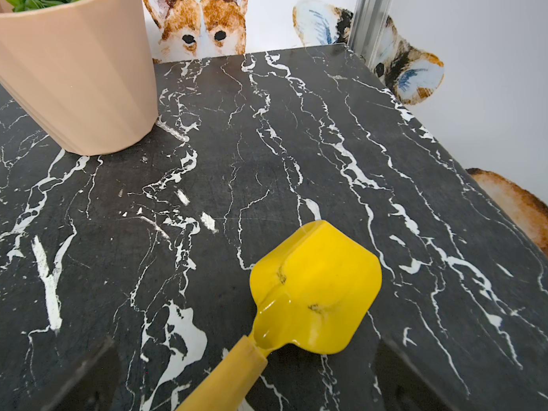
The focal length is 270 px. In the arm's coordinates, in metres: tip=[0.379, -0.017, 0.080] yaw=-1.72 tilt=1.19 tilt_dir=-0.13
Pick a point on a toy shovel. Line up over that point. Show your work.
Toy shovel: pixel (315, 282)
Where the gripper would land: (252, 373)
Gap right in the picture ≈ 0.037 m
Gap up in the picture ≈ 0.043 m
Picture right, in the arm's axes = (cos(yaw), sin(yaw)) = (cos(-1.72), sin(-1.72)) = (-0.149, -0.989)
Picture up, in the arm's axes = (-sin(yaw), cos(yaw)) = (0.989, -0.149)
Move = gap right × picture right + gap up × picture up = 0.037 × (-0.149, -0.989) + 0.043 × (0.989, -0.149) = (0.037, -0.043) m
Goal = tip + move = (0.379, -0.017) + (0.037, -0.043) = (0.416, -0.060) m
Length of the move = √(0.037² + (-0.043)²) = 0.057 m
Lined up already (within 0.02 m)? 0.057 ≥ 0.02, so no
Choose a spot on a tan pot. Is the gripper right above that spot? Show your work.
Tan pot: pixel (68, 56)
Where the gripper would land: (252, 373)
Gap right in the picture ≈ -0.127 m
Gap up in the picture ≈ 0.165 m
Picture right, in the arm's axes = (cos(yaw), sin(yaw)) = (cos(-1.72), sin(-1.72)) = (-0.149, -0.989)
Picture up, in the arm's axes = (-sin(yaw), cos(yaw)) = (0.989, -0.149)
Move = gap right × picture right + gap up × picture up = -0.127 × (-0.149, -0.989) + 0.165 × (0.989, -0.149) = (0.182, 0.101) m
Goal = tip + move = (0.379, -0.017) + (0.182, 0.101) = (0.561, 0.084) m
Length of the move = √(0.182² + 0.101²) = 0.208 m
Lined up (within 0.02 m)? 0.208 ≥ 0.02, so no
